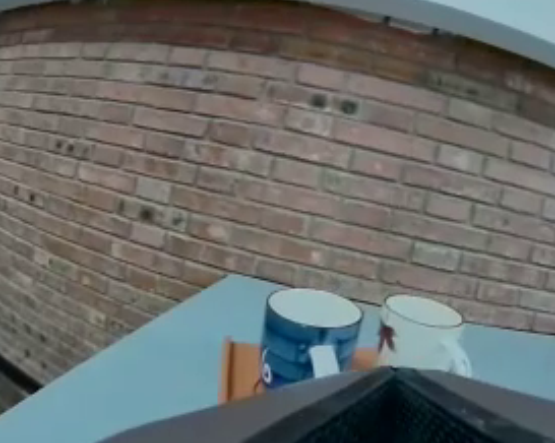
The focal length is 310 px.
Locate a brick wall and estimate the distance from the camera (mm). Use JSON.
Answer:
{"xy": [342, 155], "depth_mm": 668}

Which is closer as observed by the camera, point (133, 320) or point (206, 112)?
point (206, 112)

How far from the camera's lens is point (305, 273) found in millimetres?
709

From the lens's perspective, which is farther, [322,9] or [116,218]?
[116,218]

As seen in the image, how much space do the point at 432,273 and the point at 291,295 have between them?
1.636 feet

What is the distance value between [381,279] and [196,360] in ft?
1.421

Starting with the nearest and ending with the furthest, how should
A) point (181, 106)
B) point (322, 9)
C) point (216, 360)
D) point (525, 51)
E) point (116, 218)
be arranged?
point (216, 360) → point (525, 51) → point (322, 9) → point (181, 106) → point (116, 218)

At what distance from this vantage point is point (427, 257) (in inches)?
24.62

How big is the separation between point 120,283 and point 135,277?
0.058m

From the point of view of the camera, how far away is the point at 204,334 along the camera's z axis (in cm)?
46.4

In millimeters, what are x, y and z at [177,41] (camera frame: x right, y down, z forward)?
(-283, -461, 773)

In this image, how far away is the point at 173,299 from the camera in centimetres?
81.7

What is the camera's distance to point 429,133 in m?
0.607

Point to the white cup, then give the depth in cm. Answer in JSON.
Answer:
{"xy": [425, 334], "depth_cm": 22.4}

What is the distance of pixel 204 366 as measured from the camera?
1.267 ft

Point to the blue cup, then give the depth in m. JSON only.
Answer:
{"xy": [310, 338], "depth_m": 0.208}

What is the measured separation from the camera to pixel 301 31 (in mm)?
677

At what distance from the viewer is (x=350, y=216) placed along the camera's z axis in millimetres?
671

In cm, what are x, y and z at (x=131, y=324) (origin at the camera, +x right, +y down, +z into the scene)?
(-42.3, 28.1, 86.9)

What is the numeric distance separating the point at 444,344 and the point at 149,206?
771 millimetres
